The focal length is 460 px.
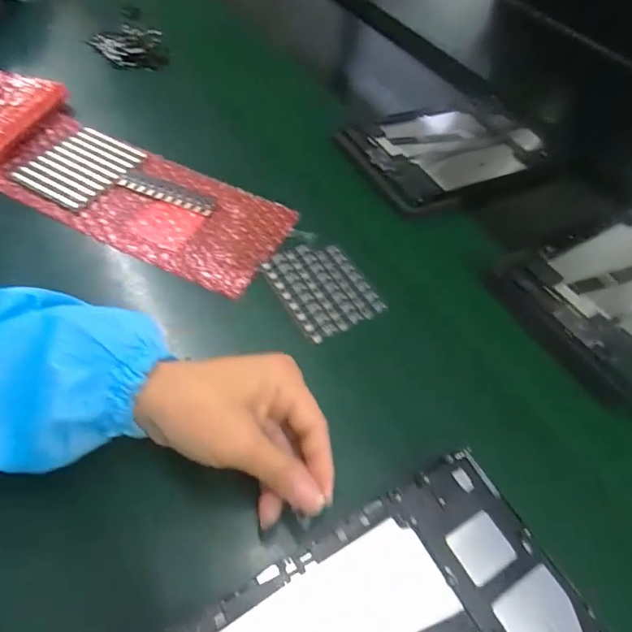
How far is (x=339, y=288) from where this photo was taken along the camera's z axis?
39.2 centimetres

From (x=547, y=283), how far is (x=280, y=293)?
0.744 feet

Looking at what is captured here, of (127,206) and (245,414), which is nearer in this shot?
(245,414)

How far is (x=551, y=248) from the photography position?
42.4 cm

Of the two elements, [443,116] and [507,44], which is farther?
[507,44]

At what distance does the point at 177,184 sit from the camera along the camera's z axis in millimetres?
446

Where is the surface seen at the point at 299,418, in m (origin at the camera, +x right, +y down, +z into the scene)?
(-0.009, 0.057, 0.256)

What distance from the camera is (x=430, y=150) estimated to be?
20.57 inches

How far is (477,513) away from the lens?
27.0 cm

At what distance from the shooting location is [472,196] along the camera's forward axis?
476 millimetres

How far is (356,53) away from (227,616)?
852 millimetres

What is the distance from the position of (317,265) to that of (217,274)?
86mm

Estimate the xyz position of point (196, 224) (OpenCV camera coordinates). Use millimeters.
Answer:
(-107, -82, 414)

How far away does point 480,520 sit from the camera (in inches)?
10.55

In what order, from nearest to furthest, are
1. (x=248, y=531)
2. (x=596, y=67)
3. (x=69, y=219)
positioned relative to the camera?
(x=248, y=531)
(x=69, y=219)
(x=596, y=67)

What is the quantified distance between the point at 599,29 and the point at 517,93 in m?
0.367

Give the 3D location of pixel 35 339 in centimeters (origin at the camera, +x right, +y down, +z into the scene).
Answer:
(-13.6, 1.2, 22.4)

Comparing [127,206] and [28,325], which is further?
[127,206]

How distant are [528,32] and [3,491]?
96.2 cm

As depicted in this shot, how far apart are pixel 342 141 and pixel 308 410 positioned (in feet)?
1.142

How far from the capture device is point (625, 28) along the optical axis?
101.7 centimetres

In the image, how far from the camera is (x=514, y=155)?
53.3cm

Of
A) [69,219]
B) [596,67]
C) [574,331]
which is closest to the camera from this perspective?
[574,331]
